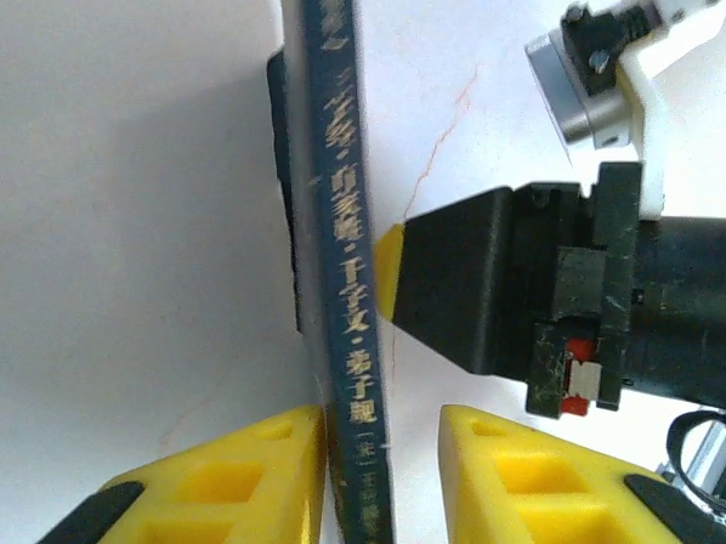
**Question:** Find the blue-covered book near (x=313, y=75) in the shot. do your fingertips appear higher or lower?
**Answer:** lower

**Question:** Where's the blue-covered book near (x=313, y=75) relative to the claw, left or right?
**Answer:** left

